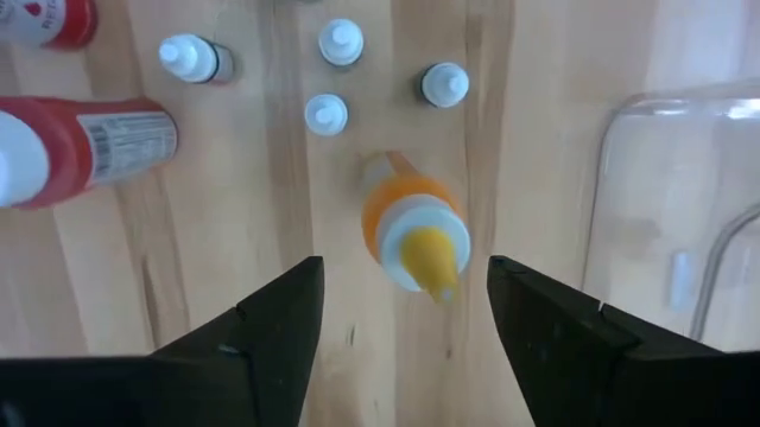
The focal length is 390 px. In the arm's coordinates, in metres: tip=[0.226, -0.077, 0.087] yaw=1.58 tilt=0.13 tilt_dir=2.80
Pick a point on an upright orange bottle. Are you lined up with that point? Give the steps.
Upright orange bottle: pixel (412, 235)
Going straight down, the gripper lands at: (414, 277)
Gap right in the picture ≈ -0.001 m
Gap up in the picture ≈ 0.012 m
Picture right, in the arm's axes = (cos(yaw), sin(yaw)) = (cos(1.58), sin(1.58)) = (-0.009, 1.000)
Picture up, in the arm's axes = (-sin(yaw), cos(yaw)) = (-1.000, -0.009)
Move = gap right × picture right + gap up × picture up = -0.001 × (-0.009, 1.000) + 0.012 × (-1.000, -0.009) = (-0.012, -0.001) m
Target = tip + move = (0.226, -0.077) + (-0.012, -0.001) = (0.214, -0.078) m
Length of the move = √((-0.012)² + (-0.001)²) = 0.012 m
Lined up (within 0.02 m)? 0.012 < 0.02, so yes
